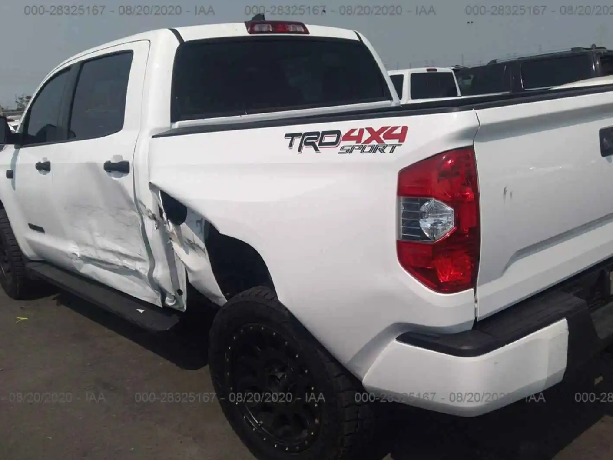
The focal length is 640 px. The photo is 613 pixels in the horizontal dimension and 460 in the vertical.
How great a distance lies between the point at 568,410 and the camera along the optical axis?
327 cm

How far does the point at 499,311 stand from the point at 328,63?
239 centimetres

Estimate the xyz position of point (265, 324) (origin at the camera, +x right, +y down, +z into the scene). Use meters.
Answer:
(-0.17, 0.40, 2.75)

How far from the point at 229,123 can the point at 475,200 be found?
4.61 feet

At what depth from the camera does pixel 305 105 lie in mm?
3962

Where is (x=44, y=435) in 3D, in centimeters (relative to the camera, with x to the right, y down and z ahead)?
(-143, 113, 359)

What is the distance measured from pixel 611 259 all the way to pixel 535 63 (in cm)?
681

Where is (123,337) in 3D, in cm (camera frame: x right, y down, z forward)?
(-137, 81, 490)

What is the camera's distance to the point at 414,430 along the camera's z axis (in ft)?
10.6

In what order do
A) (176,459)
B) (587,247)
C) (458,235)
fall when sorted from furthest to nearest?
(176,459) → (587,247) → (458,235)

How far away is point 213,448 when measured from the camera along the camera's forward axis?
3.26m

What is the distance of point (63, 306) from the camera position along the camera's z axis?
19.0 ft

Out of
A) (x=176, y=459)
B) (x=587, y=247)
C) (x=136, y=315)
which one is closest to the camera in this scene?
(x=587, y=247)

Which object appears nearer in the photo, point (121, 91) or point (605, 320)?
point (605, 320)

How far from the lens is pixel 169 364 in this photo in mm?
4327

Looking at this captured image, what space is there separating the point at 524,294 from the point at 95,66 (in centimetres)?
311

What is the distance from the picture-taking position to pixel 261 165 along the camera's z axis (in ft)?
8.70

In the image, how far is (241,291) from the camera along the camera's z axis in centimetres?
322

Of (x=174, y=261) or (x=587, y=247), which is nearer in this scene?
(x=587, y=247)

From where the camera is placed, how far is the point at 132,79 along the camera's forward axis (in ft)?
11.9

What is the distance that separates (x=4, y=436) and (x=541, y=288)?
9.81ft

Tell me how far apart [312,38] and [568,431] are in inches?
108

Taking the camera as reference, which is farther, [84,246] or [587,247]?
[84,246]
